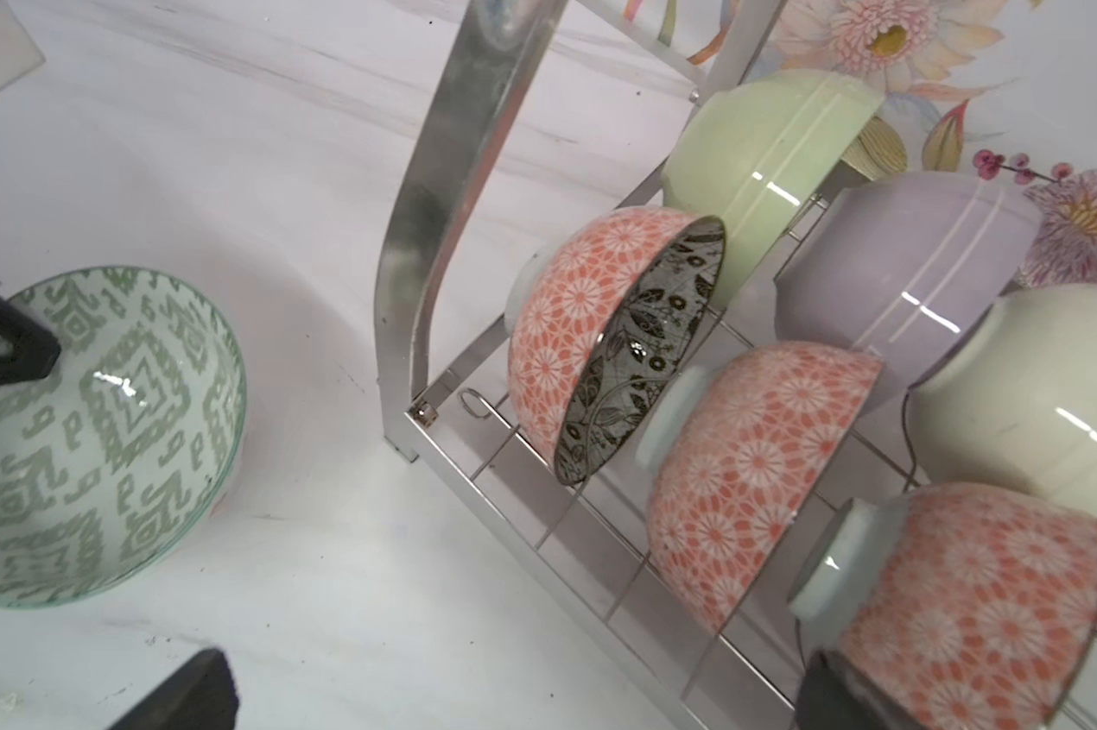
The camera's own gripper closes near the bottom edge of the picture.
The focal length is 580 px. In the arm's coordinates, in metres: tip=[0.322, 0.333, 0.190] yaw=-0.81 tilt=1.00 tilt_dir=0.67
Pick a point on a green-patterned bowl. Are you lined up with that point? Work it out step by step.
Green-patterned bowl: pixel (63, 475)
Going straight down, the gripper lands at: (447, 702)
Error right in the image ≈ -0.165 m
Error up in the image ≈ 0.079 m
Image right, in the arm's axes = (cos(yaw), sin(yaw)) = (cos(-0.81), sin(-0.81)) = (0.689, -0.724)
Image up, in the arm's axes = (-sin(yaw), cos(yaw)) = (0.724, 0.689)
Move = error right × image right + error up × image up = -0.165 × (0.689, -0.724) + 0.079 × (0.724, 0.689) = (-0.056, 0.174) m
Target = tip + move = (0.322, 0.333) + (-0.056, 0.174) = (0.266, 0.507) m
Length of the move = √((-0.056)² + 0.174²) = 0.183 m
Lined up (within 0.02 m)? 0.183 ≥ 0.02, so no
